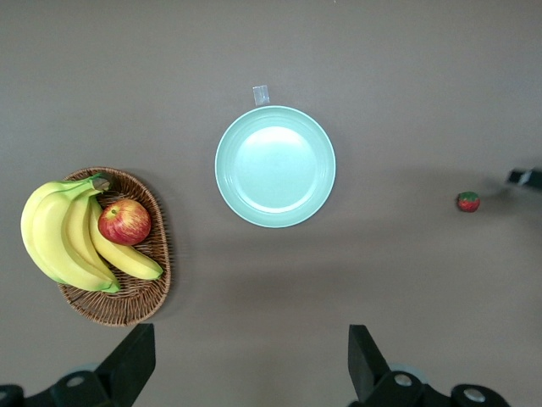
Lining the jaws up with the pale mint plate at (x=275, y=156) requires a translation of 0.5 in to the right and 4.4 in up.
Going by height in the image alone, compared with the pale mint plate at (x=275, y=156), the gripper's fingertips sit lower.
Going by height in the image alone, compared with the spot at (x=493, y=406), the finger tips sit higher.
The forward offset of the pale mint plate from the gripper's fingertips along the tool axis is 15.7 in.
